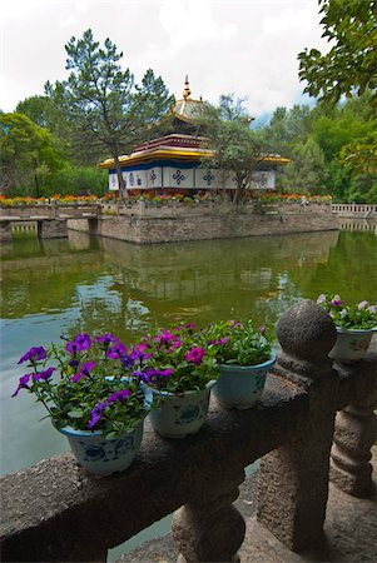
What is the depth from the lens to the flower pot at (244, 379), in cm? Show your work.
Edges: (218, 403), (274, 352)
True size across the view ≈ 26.9 cm
Size in the image = sqrt((274 - 218)^2 + (403 - 352)^2) = 76 px
Focal length ≈ 410 px
Depth = focal length * true size / size in the image = 410 * 26.9 / 76 = 145.1 cm
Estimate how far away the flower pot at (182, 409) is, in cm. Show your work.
Edges: (150, 409), (208, 409)
True size across the view ≈ 18.2 cm
Size in the image = 208 - 150 = 58 px
Depth = focal length * true size / size in the image = 410 * 18.2 / 58 = 128.7 cm
